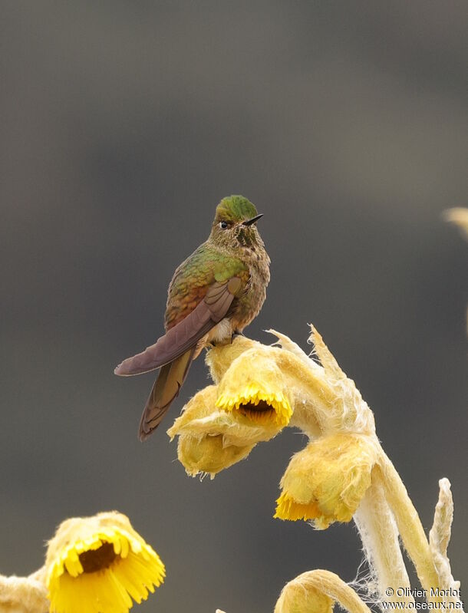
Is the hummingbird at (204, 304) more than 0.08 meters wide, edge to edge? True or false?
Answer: false
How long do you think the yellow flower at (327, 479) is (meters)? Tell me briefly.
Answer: Looks like 0.044 meters.
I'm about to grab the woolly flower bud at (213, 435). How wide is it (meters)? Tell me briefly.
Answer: I'd estimate 0.033 meters.
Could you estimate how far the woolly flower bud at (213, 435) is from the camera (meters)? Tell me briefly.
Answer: Depth: 0.592 meters.
